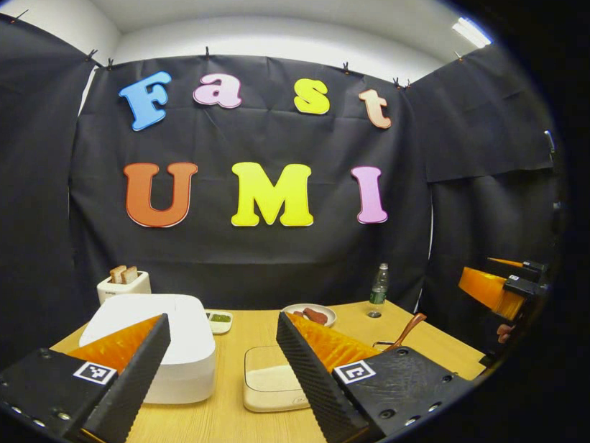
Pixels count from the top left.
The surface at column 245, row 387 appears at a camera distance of 31.8 centimetres.
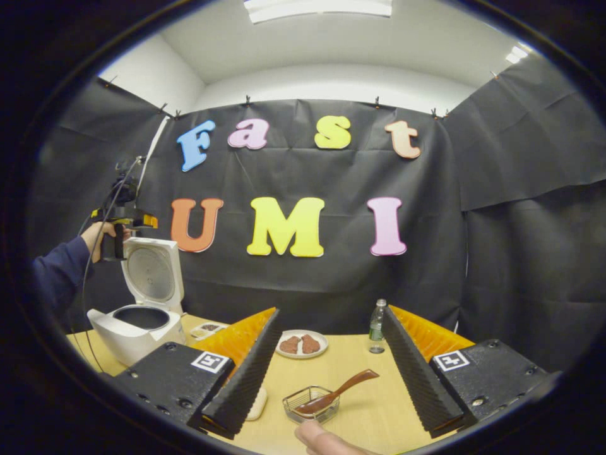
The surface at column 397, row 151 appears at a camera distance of 96.9 centimetres.
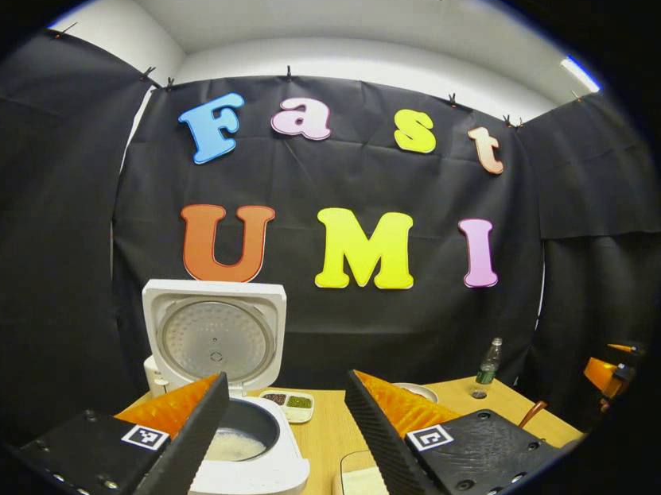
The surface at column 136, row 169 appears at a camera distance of 66.6 centimetres.
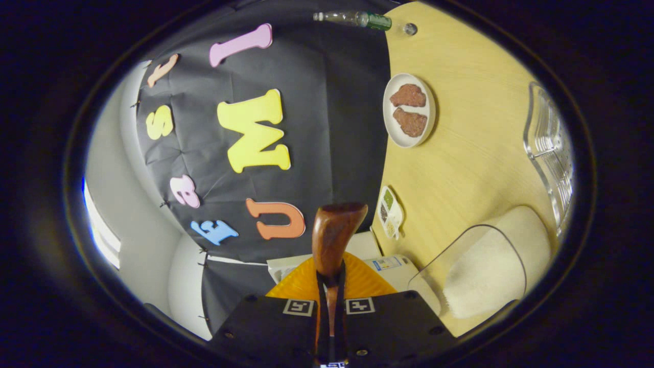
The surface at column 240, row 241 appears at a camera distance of 81.5 centimetres.
